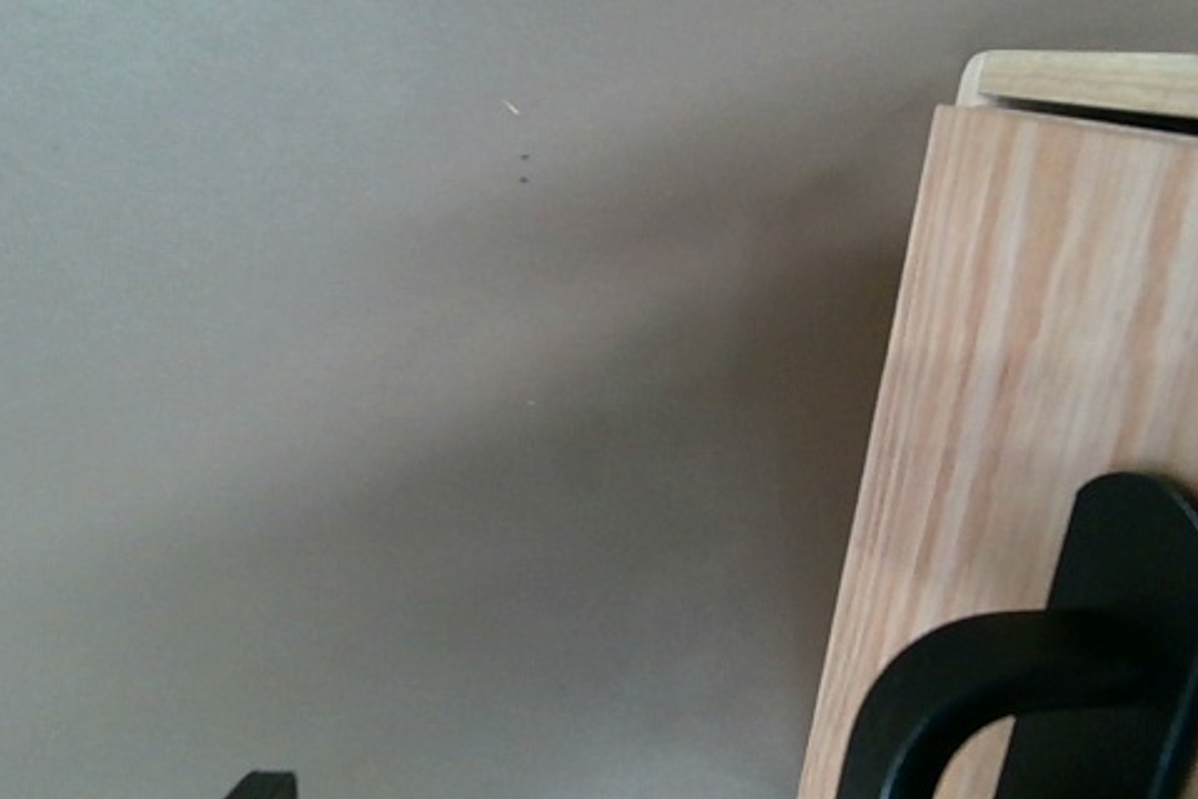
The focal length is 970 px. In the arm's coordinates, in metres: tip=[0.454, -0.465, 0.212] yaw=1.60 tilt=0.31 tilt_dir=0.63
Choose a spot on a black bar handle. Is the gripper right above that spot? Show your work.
Black bar handle: pixel (902, 782)
Where the gripper would land: (504, 352)
Error right in the picture ≈ 0.041 m
Error up in the picture ≈ 0.018 m (as if seen from straight overhead; perspective puts the point's pixel below the landing spot)
Picture right, in the arm's axes = (cos(yaw), sin(yaw)) = (cos(1.60), sin(1.60)) = (-0.029, 1.000)
Picture up, in the arm's axes = (-sin(yaw), cos(yaw)) = (-1.000, -0.029)
Move = error right × picture right + error up × picture up = 0.041 × (-0.029, 1.000) + 0.018 × (-1.000, -0.029) = (-0.019, 0.040) m
Goal = tip + move = (0.454, -0.465) + (-0.019, 0.040) = (0.435, -0.425) m
Length of the move = √((-0.019)² + 0.040²) = 0.044 m
Lined up (within 0.02 m)? 0.044 ≥ 0.02, so no
